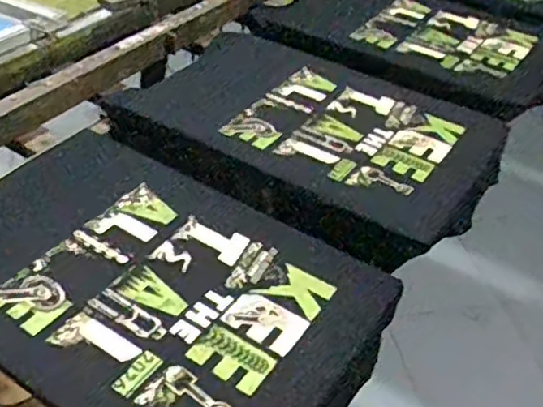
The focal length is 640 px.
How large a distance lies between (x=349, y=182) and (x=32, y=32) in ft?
2.255

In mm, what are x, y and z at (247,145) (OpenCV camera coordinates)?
(-40, -100, 1091)

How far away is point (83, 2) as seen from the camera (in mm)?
1462

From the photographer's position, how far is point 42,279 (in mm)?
804

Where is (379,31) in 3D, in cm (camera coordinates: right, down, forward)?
(24.5, -39.2, 145.2)

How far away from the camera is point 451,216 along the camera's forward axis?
1.022 m

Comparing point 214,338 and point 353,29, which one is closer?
point 214,338

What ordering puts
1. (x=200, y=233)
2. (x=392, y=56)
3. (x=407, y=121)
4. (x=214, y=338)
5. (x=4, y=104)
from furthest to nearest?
(x=392, y=56), (x=407, y=121), (x=4, y=104), (x=200, y=233), (x=214, y=338)

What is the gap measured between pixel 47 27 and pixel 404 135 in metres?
0.727

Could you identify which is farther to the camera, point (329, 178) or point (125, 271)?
point (329, 178)

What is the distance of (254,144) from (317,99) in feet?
0.600

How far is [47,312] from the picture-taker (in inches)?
30.48

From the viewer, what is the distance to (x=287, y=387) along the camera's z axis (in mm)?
748

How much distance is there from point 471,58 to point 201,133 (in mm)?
625

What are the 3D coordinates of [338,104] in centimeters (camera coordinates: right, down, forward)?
(12.5, -18.6, 119.4)

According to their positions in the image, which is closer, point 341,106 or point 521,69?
point 341,106

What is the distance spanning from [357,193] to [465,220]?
0.172m

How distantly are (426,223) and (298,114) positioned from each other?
30.7 cm

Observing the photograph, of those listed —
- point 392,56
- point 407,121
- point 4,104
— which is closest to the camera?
point 4,104

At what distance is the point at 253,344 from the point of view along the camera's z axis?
76.5 cm

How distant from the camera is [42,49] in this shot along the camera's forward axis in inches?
48.88

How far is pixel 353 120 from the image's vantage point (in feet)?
3.791

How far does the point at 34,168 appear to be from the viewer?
101.6cm
